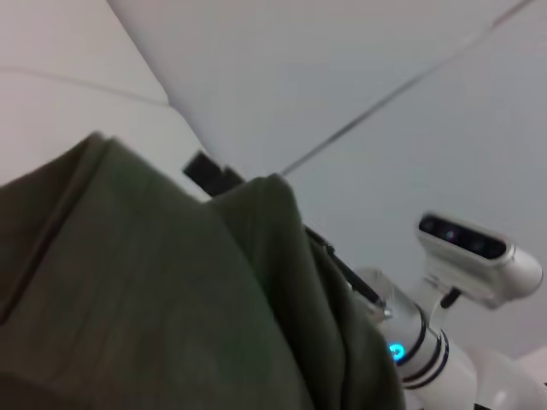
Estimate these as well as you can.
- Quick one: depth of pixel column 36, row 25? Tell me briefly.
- Roughly 56.4 centimeters from the viewpoint.
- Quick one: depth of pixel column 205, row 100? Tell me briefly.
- Roughly 77.5 centimeters from the viewpoint.
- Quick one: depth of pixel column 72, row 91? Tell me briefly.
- Roughly 54.3 centimeters from the viewpoint.
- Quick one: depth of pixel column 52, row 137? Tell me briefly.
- Roughly 46.2 centimeters from the viewpoint.
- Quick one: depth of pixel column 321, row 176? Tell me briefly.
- Roughly 73.5 centimeters from the viewpoint.
